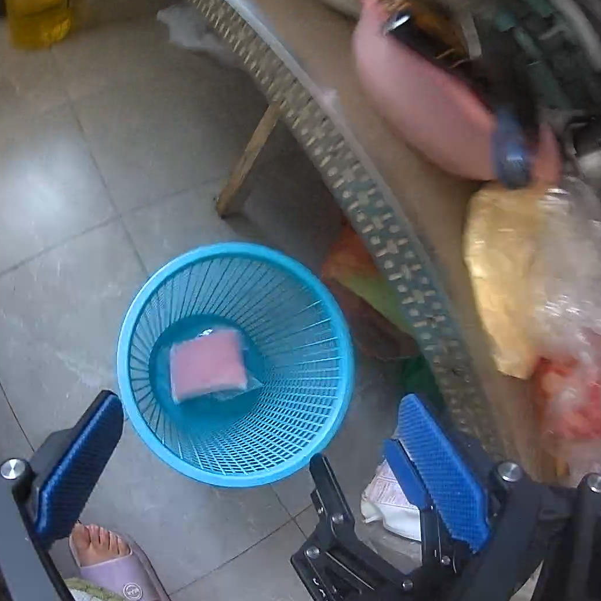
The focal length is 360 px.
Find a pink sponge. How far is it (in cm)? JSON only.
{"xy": [206, 364], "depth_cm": 48.5}
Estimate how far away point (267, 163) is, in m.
0.461
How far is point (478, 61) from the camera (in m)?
0.184
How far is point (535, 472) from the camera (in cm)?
26.5
